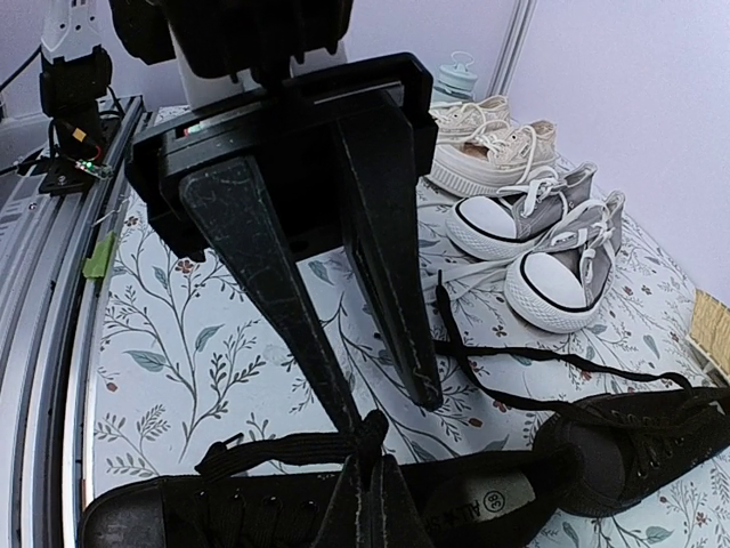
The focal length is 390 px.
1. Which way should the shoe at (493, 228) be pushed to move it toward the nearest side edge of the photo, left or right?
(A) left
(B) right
B
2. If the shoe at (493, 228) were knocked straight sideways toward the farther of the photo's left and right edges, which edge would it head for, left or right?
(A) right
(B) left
B
